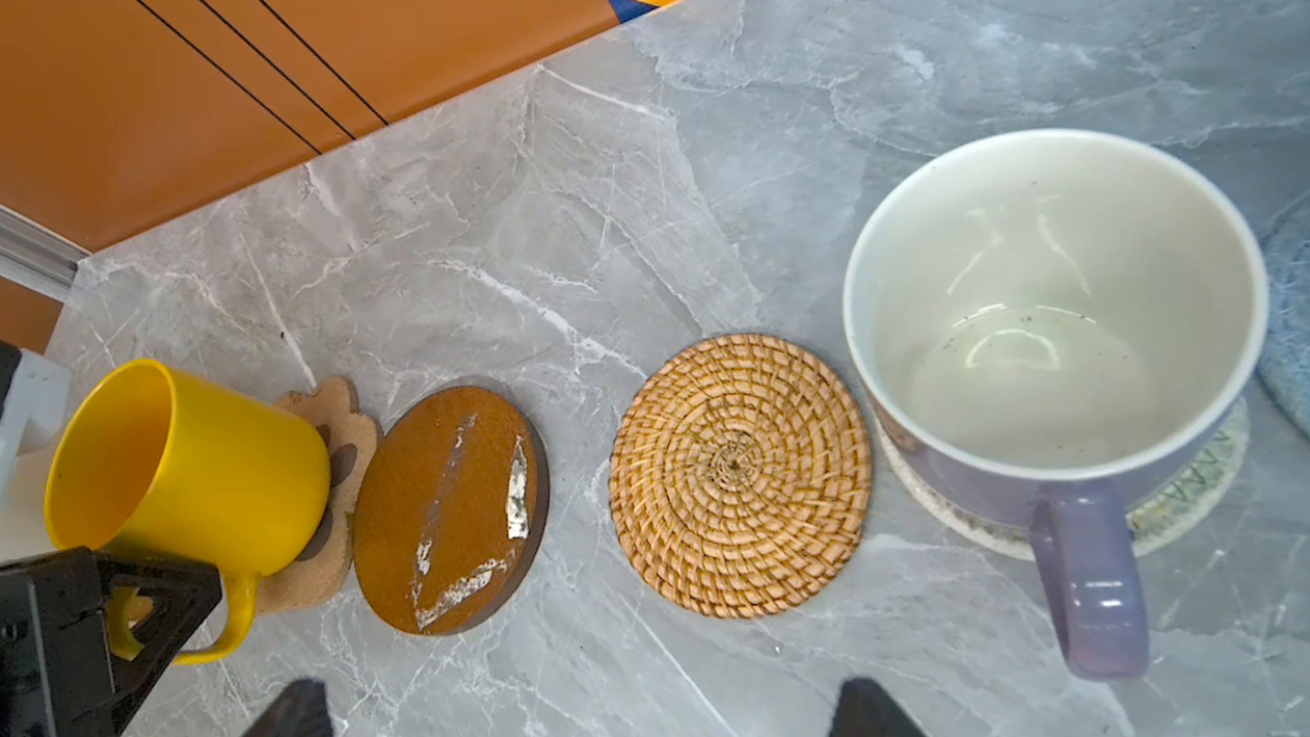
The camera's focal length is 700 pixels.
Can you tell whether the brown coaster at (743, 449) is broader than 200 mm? nope
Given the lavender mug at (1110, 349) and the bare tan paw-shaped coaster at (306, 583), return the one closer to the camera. the lavender mug
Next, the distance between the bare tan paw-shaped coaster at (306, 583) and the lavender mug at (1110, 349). 36 cm
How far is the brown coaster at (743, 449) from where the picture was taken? 28 cm
